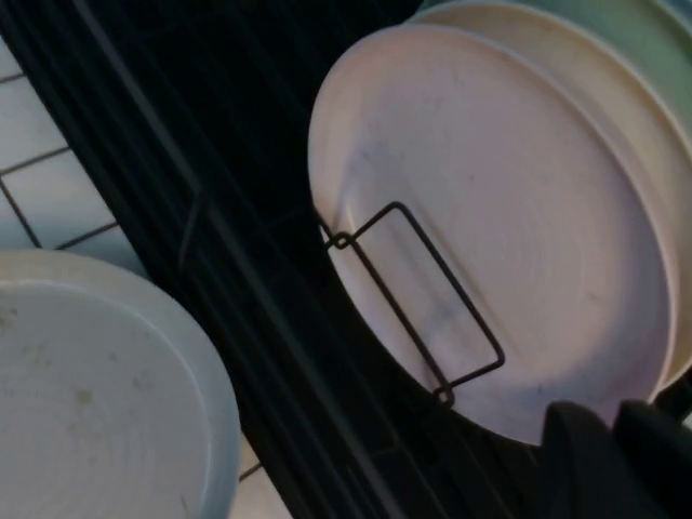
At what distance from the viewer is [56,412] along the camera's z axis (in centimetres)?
34.2

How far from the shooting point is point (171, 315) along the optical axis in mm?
363

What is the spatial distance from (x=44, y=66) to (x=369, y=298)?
0.24 metres

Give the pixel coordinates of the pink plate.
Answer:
[508,216]

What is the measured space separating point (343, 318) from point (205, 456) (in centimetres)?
11.6

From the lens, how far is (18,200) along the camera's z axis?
0.37 m

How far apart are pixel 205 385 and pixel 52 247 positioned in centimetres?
11.8

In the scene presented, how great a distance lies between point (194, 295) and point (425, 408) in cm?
15.9

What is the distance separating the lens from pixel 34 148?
15.17 inches

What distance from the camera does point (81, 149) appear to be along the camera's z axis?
1.273 feet

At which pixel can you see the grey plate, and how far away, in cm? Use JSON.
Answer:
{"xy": [87, 400], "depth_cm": 34.9}

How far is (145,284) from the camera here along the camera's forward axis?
360 mm

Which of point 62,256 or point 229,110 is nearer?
point 62,256

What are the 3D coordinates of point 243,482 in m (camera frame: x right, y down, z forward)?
(-0.052, 0.121, 0.366)

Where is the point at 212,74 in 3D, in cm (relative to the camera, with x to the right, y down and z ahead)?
(-8.1, -12.6, 42.8)

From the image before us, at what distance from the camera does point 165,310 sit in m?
0.36

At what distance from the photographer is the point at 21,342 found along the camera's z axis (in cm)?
34.4
